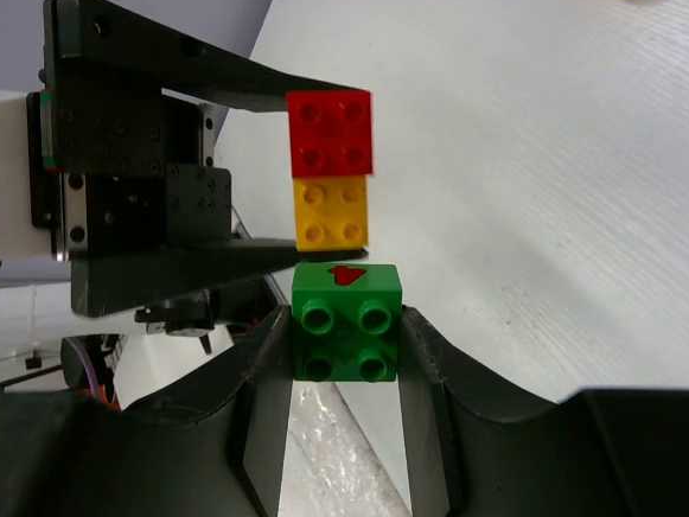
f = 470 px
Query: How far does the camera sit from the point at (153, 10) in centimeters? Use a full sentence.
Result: In camera coordinates, the point at (153, 10) has a depth of 59.2 cm.
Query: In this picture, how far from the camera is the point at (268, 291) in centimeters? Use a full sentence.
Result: The camera sees the point at (268, 291) at a depth of 58.7 cm.
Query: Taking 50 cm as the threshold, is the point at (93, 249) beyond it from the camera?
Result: No.
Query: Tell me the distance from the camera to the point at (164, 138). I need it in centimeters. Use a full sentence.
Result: The point at (164, 138) is at a depth of 20.7 cm.
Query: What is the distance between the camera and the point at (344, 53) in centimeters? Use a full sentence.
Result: The point at (344, 53) is at a depth of 49.9 cm.
